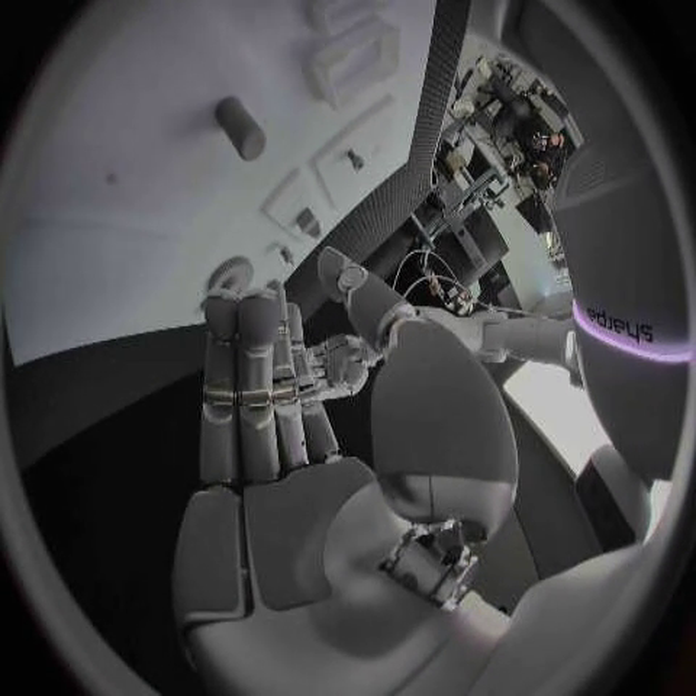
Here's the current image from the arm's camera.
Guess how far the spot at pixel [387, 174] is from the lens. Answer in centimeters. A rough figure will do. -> 29 centimeters
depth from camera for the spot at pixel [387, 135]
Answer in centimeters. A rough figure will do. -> 19 centimeters
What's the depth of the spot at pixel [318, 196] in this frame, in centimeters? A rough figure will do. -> 22 centimeters
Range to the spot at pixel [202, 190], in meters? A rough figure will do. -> 0.11 meters
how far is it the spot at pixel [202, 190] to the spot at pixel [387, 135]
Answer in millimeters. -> 228 millimeters
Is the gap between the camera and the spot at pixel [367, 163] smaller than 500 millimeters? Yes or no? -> yes
